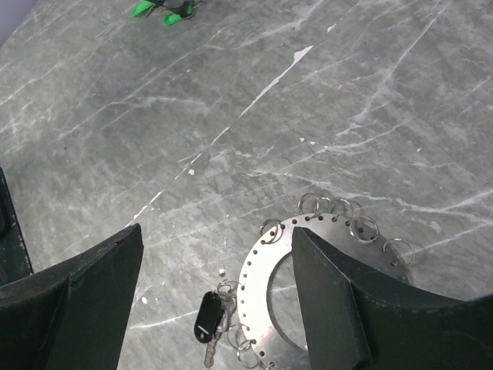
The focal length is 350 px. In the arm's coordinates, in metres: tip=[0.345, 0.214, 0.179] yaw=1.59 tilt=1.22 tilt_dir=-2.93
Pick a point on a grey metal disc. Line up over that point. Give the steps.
Grey metal disc: at (277, 351)
Going straight down, the gripper lands at: (313, 267)
Offset right in the image ≈ -0.034 m
Offset up in the image ≈ -0.066 m
Image right, in the arm's axes = (cos(yaw), sin(yaw)) = (cos(1.59), sin(1.59)) = (-0.019, 1.000)
Image up, in the arm's axes = (-sin(yaw), cos(yaw)) = (-1.000, -0.019)
Move = offset right · image right + offset up · image up = -0.034 · (-0.019, 1.000) + (-0.066) · (-1.000, -0.019) = (0.067, -0.033) m
Goal = tip + move = (0.345, 0.214) + (0.067, -0.033) = (0.412, 0.181) m
Length of the move = √(0.067² + (-0.033)²) = 0.075 m
Lined up before moving (within 0.02 m)? 0.075 ≥ 0.02, so no
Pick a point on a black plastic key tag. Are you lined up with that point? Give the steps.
Black plastic key tag: at (211, 312)
Going straight down, the gripper lands at: (313, 267)
Offset right in the image ≈ -0.095 m
Offset up in the image ≈ -0.037 m
Image right, in the arm's axes = (cos(yaw), sin(yaw)) = (cos(1.59), sin(1.59)) = (-0.019, 1.000)
Image up, in the arm's axes = (-sin(yaw), cos(yaw)) = (-1.000, -0.019)
Move = offset right · image right + offset up · image up = -0.095 · (-0.019, 1.000) + (-0.037) · (-1.000, -0.019) = (0.039, -0.094) m
Goal = tip + move = (0.345, 0.214) + (0.039, -0.094) = (0.384, 0.120) m
Length of the move = √(0.039² + (-0.094)²) = 0.102 m
Lined up (within 0.02 m)? 0.102 ≥ 0.02, so no
